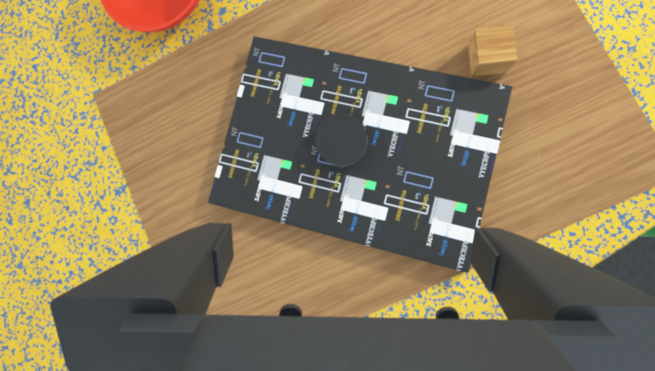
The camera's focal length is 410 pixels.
* **the cube @ (492,50) relative to gripper:** Right 4.4 in, up 2.2 in and forward 7.4 in
* **end effector to the book @ (400,167) axial:** 6.9 in
* **gripper advance to level with the point at (252,222):** 7.1 in
* **fingertips to the cap @ (341,140):** 7.0 in
* **the point at (191,76) position wrt fingertips:** Left 5.2 in, up 1.3 in and forward 9.7 in
* **the point at (200,188) distance along gripper axis:** 7.9 in
* **sideways offset of the book @ (400,167) from fingertips:** Right 1.9 in
